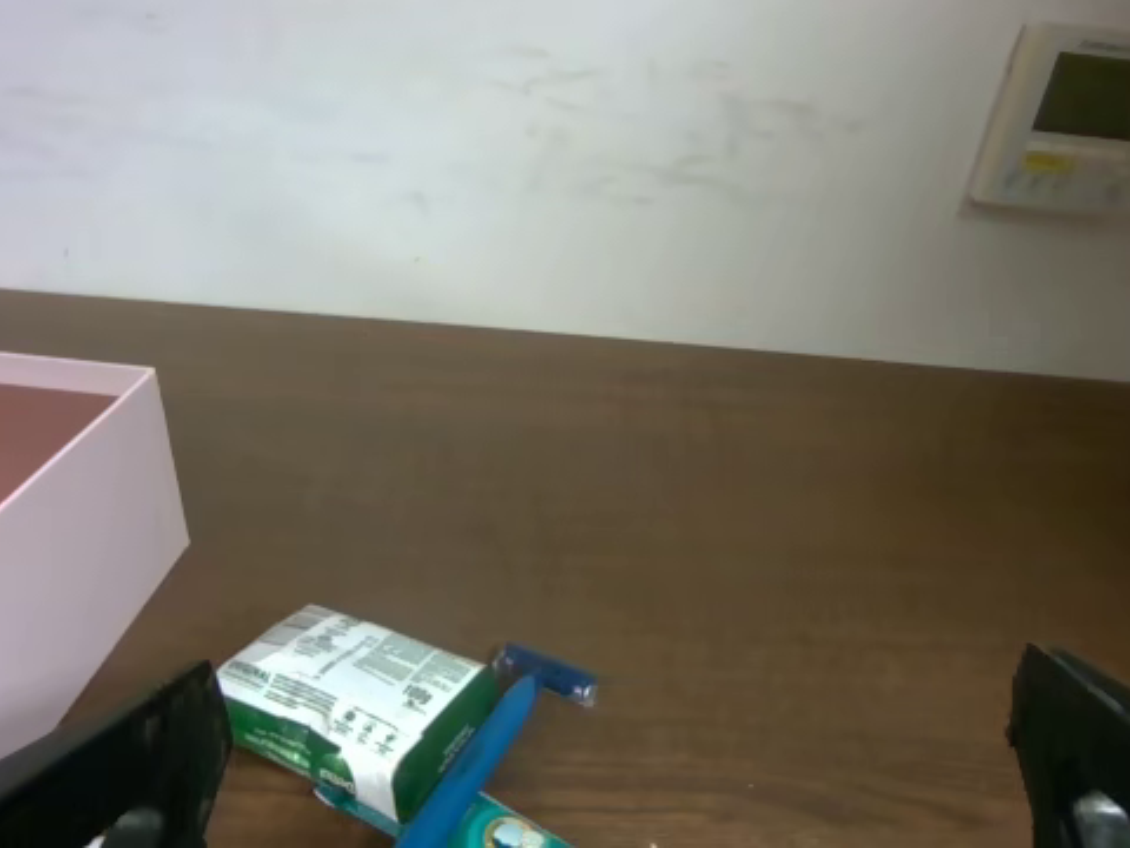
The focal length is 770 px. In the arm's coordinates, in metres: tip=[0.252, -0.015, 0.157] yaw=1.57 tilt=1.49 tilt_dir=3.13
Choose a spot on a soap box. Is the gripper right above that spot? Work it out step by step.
Soap box: pixel (354, 693)
Where the gripper would land: below the picture
Gap right in the picture ≈ -0.064 m
Gap up in the picture ≈ 0.109 m
Picture right, in the arm's axes = (cos(yaw), sin(yaw)) = (cos(1.57), sin(1.57)) = (0.001, 1.000)
Picture up, in the arm's axes = (-sin(yaw), cos(yaw)) = (-1.000, 0.001)
Move = gap right × picture right + gap up × picture up = -0.064 × (0.001, 1.000) + 0.109 × (-1.000, 0.001) = (-0.109, -0.064) m
New position = tip + move = (0.252, -0.015) + (-0.109, -0.064) = (0.143, -0.079) m
Length of the move = √((-0.109)² + (-0.064)²) = 0.126 m
Lined up (within 0.02 m)? 0.126 ≥ 0.02, so no
